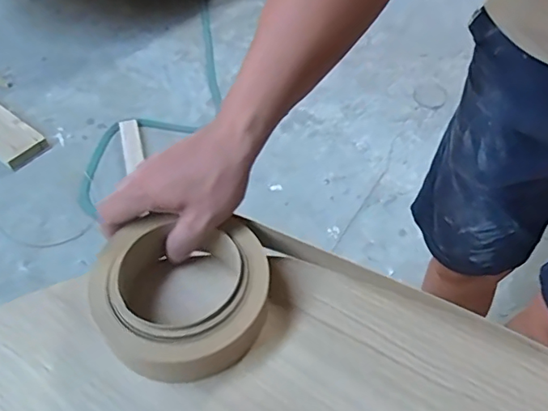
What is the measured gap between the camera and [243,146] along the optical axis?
0.40m

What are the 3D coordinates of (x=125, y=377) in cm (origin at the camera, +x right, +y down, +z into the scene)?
(-11.5, 13.4, 40.5)

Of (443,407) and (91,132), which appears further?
(91,132)

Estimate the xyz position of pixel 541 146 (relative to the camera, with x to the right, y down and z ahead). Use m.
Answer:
(0.260, -0.057, 0.486)

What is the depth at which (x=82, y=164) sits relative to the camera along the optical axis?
1.48m

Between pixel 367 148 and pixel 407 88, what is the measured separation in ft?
0.96

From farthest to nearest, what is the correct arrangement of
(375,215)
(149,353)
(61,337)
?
(375,215) > (61,337) > (149,353)

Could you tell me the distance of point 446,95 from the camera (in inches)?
63.98

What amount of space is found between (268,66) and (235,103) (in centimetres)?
3.8

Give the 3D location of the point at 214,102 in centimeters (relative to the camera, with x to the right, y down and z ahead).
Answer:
(-18.7, -32.4, 162.0)

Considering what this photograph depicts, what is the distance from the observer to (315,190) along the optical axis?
4.628ft

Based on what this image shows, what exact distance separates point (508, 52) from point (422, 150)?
1.05 m

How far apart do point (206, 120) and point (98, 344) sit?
1.22 m

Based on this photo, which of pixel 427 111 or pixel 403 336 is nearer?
pixel 403 336

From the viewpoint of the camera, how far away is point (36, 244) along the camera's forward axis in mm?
1291

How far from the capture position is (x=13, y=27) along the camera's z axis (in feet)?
6.01

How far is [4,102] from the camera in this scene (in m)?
1.57

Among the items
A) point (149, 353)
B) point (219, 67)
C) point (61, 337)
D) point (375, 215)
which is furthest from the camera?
point (219, 67)

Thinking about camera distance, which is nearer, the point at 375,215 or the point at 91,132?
the point at 375,215

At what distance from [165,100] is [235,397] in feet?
4.42

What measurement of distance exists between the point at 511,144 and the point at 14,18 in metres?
1.89

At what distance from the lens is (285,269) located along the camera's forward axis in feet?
1.56

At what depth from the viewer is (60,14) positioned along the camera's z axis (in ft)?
6.20
